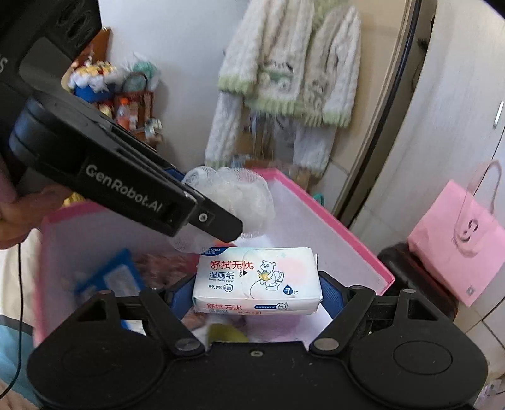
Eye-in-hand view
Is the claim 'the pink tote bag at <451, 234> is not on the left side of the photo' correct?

yes

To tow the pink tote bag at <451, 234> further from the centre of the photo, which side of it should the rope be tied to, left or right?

right

